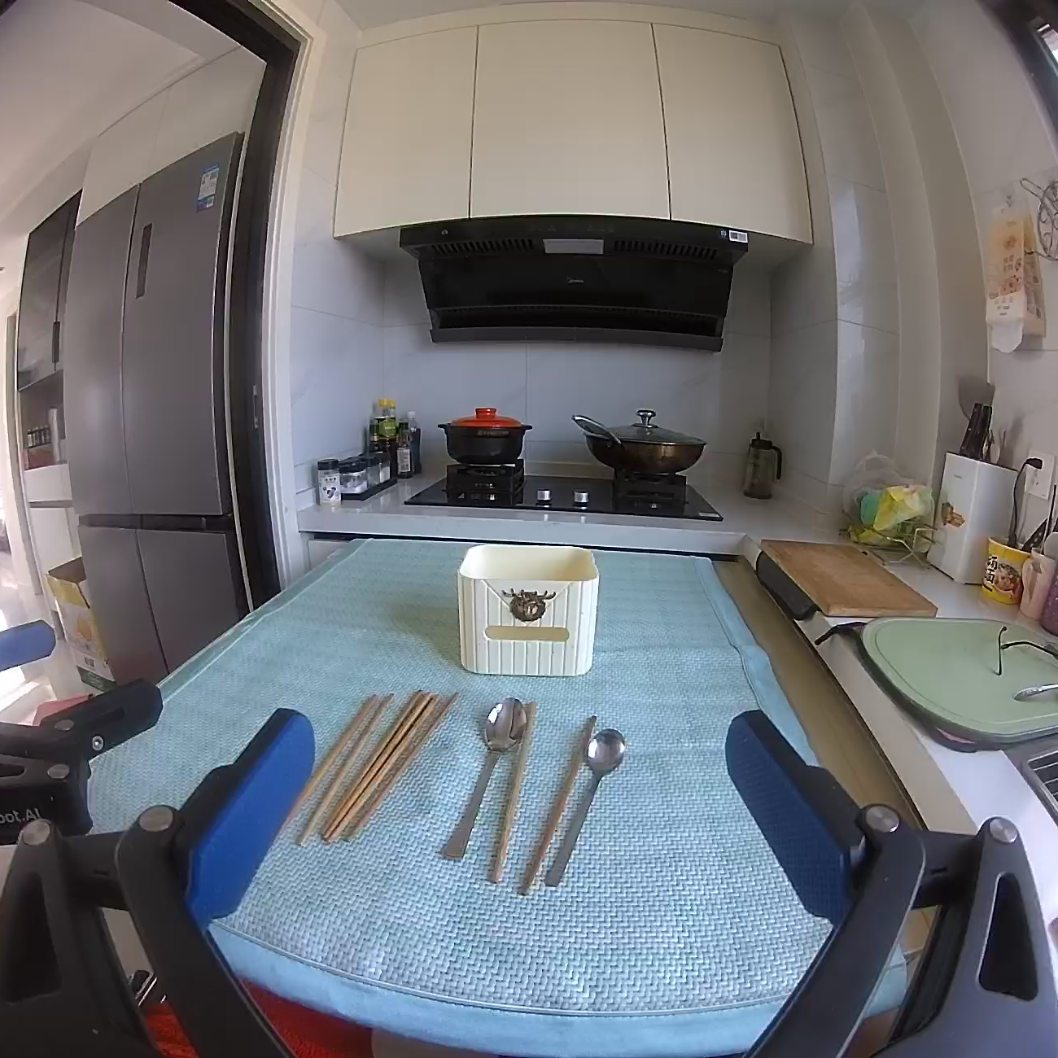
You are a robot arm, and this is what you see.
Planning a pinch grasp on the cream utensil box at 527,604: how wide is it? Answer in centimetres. Approx. 15.6 centimetres
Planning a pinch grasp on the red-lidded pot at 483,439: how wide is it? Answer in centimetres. Approx. 20.1 centimetres
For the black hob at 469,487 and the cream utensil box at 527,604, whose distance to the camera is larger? The black hob
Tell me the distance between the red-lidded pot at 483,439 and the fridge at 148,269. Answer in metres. Approx. 1.094 metres
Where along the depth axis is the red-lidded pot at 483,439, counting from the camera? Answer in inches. Approx. 48.7 inches
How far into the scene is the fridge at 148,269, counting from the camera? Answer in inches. Approx. 35.6 inches
